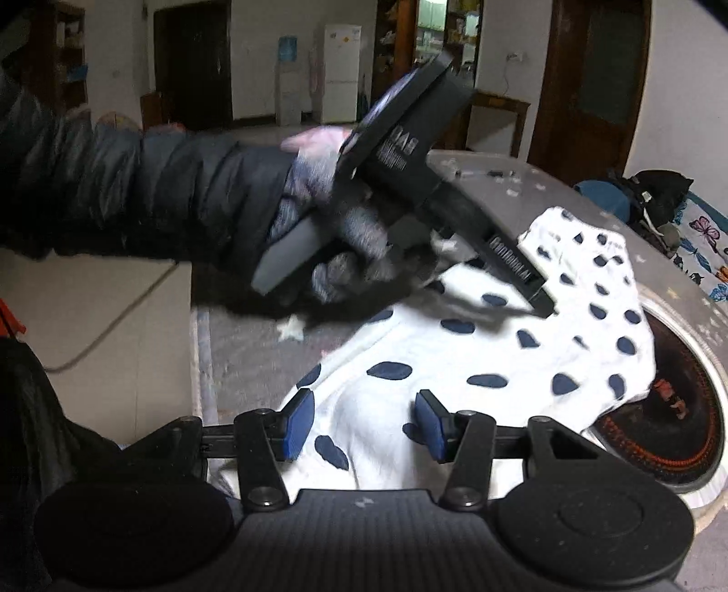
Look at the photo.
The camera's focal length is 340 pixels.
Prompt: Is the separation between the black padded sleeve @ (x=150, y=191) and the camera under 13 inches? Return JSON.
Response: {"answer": true}

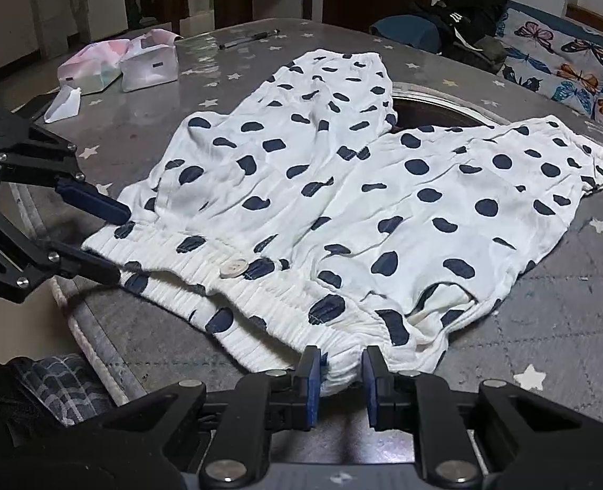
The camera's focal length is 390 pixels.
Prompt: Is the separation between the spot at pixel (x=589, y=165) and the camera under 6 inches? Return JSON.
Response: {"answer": false}

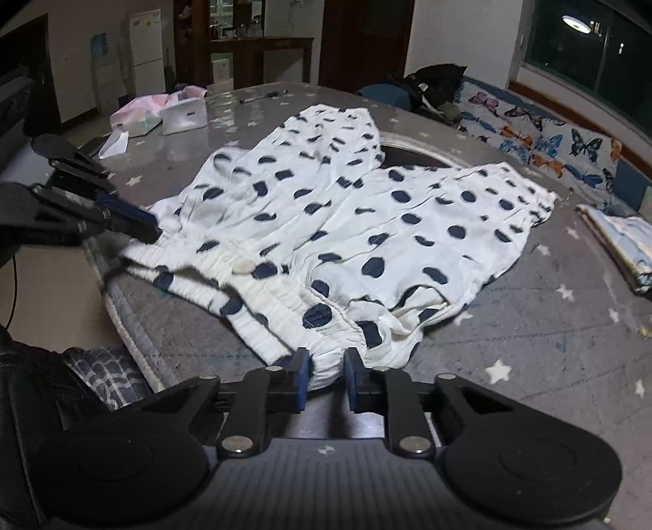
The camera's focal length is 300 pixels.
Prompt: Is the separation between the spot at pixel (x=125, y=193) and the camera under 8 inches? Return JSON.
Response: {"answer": false}

